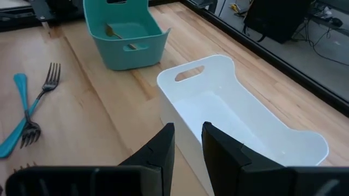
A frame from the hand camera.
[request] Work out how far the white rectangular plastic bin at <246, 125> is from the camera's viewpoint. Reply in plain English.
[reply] Approximately 30.1 centimeters.
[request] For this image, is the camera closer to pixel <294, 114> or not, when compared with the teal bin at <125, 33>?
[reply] Yes.
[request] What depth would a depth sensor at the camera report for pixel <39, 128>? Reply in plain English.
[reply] It's roughly 25.8 centimeters from the lens.
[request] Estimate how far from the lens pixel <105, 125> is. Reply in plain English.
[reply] The camera is 27.6 centimeters from pixel <105, 125>.
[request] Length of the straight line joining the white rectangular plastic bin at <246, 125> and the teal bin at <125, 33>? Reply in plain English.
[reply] approx 35.3 centimeters
